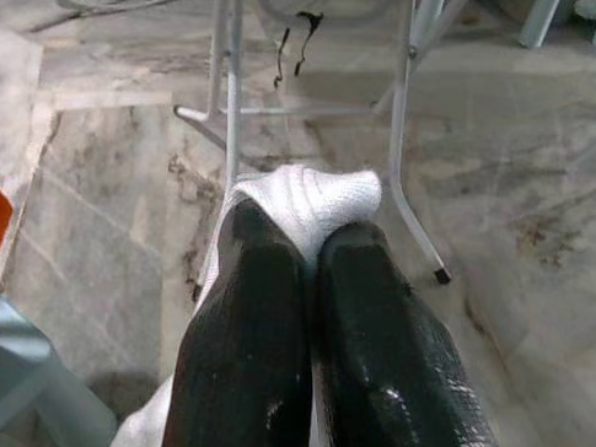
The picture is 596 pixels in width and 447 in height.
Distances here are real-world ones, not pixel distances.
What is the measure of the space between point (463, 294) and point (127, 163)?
80.2 cm

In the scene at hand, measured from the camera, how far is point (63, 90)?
1312 millimetres

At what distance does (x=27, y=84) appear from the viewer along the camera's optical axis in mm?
1315

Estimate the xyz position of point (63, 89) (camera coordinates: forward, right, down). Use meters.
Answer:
(1.316, -0.645, -0.370)

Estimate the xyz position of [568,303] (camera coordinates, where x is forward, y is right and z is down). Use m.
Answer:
(1.060, 0.550, 0.163)

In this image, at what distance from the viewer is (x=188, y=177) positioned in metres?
1.157

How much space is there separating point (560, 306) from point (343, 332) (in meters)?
1.130

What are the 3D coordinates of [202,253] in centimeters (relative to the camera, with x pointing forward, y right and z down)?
(102.1, -19.7, 6.1)

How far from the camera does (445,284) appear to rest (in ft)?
3.446

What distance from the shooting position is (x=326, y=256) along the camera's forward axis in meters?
0.075

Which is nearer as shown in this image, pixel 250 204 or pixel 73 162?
pixel 250 204

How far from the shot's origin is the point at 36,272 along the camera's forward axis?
94.6cm

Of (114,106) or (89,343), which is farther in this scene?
(114,106)

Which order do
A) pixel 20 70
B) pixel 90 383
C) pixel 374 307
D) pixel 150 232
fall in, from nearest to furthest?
1. pixel 374 307
2. pixel 90 383
3. pixel 150 232
4. pixel 20 70

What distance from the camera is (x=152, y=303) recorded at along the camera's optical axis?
3.072ft

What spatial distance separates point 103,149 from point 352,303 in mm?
1233

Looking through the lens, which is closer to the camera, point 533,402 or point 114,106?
point 533,402

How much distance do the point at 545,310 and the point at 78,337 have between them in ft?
2.958

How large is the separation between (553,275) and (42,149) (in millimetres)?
1197

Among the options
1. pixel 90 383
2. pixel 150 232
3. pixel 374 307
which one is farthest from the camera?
pixel 150 232

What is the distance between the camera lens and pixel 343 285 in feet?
0.225

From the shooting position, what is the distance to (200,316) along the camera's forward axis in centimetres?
7.0

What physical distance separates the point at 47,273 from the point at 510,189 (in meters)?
1.076
